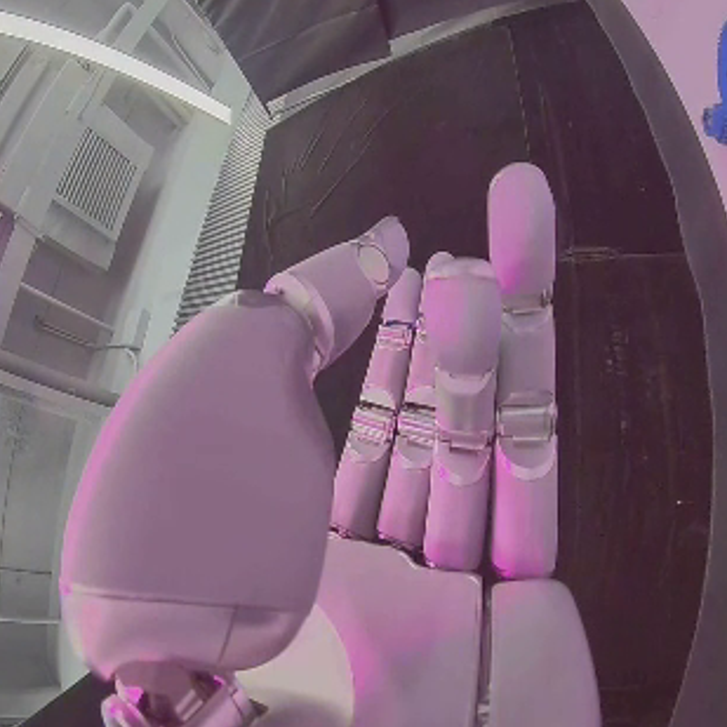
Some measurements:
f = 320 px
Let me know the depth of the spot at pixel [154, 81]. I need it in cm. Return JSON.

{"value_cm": 108.2}

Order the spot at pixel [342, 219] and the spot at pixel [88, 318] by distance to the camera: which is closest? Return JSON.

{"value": "spot at pixel [342, 219]"}

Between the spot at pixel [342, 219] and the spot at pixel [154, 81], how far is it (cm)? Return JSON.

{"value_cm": 121.2}

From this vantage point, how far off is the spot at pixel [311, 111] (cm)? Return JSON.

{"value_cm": 114.3}

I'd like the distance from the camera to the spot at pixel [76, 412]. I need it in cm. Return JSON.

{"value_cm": 114.8}

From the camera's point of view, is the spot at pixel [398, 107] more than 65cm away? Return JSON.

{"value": true}

